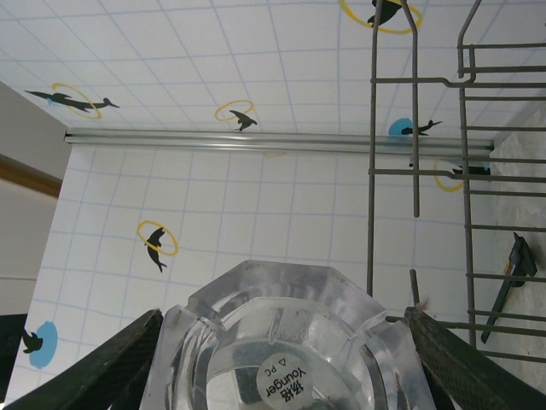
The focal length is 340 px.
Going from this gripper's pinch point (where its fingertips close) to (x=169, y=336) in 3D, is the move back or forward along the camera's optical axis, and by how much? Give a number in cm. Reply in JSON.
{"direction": "back", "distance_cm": 1.7}

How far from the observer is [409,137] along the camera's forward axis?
0.676 meters

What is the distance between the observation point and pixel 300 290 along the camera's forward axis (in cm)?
8.9

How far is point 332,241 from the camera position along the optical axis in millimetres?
682

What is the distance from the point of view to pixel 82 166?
0.816 m

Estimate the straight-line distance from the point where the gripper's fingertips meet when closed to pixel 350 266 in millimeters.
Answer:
594

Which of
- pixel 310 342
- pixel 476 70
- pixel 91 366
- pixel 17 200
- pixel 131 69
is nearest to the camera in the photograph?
pixel 91 366

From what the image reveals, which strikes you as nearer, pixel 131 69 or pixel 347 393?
pixel 347 393

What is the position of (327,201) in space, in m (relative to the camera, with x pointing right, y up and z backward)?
(0.107, 0.009, -0.704)

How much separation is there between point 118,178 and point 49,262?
24.9 centimetres

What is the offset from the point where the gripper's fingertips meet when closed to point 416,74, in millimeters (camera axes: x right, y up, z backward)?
(136, 163, -230)

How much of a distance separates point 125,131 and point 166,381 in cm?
81.7

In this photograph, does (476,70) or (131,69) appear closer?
(476,70)

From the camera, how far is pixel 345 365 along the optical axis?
0.083 metres

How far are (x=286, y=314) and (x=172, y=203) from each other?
709mm

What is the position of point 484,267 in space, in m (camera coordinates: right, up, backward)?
(0.390, -0.117, -0.621)

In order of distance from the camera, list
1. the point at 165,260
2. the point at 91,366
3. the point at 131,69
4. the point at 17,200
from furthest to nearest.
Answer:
the point at 17,200
the point at 165,260
the point at 131,69
the point at 91,366

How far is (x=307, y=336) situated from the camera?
0.087 meters

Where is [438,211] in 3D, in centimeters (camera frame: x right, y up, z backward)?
(32.2, -1.2, -66.2)

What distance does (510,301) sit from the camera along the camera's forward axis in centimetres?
50.8

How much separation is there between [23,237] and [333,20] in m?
2.165

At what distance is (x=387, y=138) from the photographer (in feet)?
2.244

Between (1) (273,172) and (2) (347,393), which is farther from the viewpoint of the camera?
(1) (273,172)

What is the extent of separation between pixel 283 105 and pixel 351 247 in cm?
30.7

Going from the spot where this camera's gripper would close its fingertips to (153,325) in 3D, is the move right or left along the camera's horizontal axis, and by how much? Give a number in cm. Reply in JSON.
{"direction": "left", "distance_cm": 3.1}

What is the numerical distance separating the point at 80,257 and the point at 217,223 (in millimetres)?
333

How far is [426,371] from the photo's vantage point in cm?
6.3
